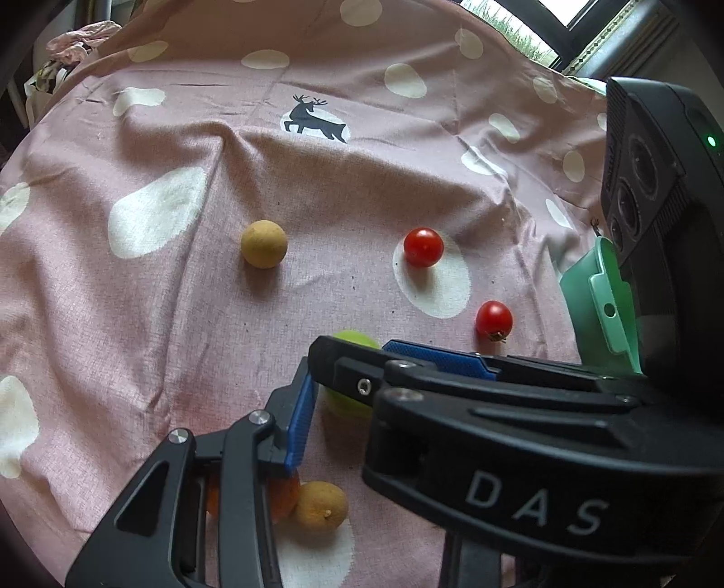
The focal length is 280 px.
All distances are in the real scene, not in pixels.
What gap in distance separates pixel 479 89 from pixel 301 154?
0.40 meters

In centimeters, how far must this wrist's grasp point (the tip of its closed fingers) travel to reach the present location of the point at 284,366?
3.9

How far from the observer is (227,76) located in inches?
8.67

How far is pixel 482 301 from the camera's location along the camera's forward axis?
20.4cm

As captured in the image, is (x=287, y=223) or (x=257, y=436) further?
(x=287, y=223)

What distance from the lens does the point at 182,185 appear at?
0.404 feet

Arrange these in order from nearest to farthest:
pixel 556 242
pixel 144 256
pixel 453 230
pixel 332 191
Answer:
1. pixel 144 256
2. pixel 332 191
3. pixel 453 230
4. pixel 556 242

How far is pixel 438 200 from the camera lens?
0.21 metres

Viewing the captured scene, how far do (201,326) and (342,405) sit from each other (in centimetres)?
7.3

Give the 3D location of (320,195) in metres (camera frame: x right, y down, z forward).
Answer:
(-0.028, -0.066, 0.173)

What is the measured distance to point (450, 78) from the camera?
1.073ft

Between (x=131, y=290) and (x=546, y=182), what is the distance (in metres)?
0.58

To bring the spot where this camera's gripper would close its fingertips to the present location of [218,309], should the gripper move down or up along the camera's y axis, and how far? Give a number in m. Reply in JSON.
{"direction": "up", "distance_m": 0.028}

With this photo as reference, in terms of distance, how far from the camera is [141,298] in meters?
0.09

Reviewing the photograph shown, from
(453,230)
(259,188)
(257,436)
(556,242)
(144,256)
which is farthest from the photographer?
(556,242)

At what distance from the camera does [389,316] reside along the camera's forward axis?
0.17 meters

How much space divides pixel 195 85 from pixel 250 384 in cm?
31.2

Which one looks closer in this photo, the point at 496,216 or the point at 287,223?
the point at 287,223

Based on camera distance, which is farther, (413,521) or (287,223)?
(287,223)

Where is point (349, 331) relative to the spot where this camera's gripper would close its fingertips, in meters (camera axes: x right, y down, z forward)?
(-0.007, -0.016, 0.013)

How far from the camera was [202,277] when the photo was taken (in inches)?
4.62

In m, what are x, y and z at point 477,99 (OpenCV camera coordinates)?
(0.191, -0.327, 0.349)

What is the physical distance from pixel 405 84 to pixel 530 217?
252 millimetres

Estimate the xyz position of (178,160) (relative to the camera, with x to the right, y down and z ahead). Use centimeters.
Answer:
(-11.7, -8.5, 13.1)

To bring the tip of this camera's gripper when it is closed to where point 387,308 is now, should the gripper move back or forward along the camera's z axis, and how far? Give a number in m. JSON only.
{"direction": "forward", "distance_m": 0.040}

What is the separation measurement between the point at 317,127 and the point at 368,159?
0.296ft

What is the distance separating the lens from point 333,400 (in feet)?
0.37
